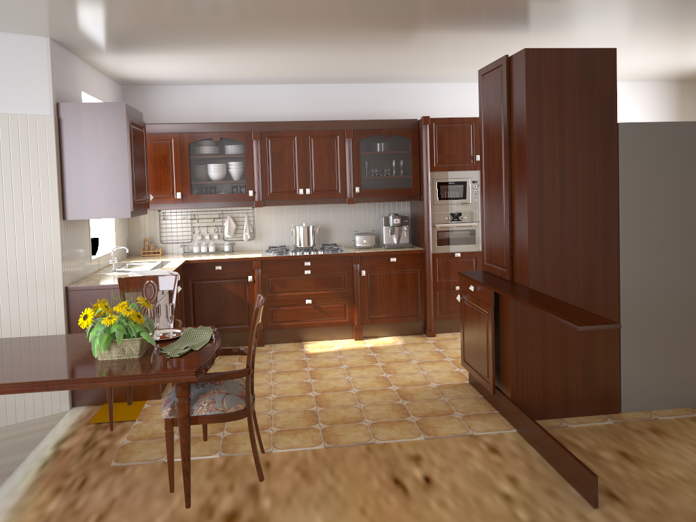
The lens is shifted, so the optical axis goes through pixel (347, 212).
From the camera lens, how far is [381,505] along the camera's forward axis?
8.85 feet

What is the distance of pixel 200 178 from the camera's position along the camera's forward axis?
5434mm

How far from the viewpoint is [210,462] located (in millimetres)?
3173

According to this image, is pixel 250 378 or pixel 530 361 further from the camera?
pixel 530 361

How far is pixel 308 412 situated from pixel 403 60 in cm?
286

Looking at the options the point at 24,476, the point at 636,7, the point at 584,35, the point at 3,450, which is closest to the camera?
the point at 24,476

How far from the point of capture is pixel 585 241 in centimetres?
356

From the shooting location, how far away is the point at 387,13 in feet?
11.8

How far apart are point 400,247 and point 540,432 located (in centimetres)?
274

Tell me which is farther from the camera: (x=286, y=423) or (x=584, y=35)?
(x=584, y=35)

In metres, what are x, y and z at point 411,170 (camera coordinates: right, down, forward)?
(0.60, -0.40, 5.68)

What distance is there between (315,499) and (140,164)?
8.71 feet

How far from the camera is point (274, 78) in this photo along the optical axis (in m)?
5.61

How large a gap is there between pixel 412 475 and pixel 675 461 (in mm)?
1335

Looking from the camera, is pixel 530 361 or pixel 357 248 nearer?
pixel 530 361

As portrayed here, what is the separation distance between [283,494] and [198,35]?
2.82m

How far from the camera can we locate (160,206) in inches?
213

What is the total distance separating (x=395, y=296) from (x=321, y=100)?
81.4 inches

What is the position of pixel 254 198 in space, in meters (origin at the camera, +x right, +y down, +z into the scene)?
(-0.86, -0.14, 5.50)

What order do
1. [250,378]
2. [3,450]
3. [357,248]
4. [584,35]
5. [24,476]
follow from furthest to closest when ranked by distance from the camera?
[357,248], [584,35], [3,450], [24,476], [250,378]

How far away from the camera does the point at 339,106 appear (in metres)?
6.03

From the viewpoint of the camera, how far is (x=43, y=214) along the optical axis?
3.87m

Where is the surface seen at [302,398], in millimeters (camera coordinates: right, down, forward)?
(-305, 1254, 4058)
